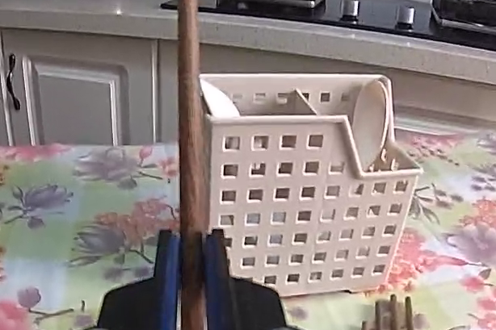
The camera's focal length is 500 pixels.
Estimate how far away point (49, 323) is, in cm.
31.9
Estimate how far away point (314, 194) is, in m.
0.308
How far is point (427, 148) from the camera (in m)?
0.594
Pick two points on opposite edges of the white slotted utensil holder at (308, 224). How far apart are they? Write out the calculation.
Actual size: about 16.1 cm
Edges: (308, 75), (319, 292)
Size in the image = sqrt((319 - 308)^2 + (292 - 75)^2) = 217 px
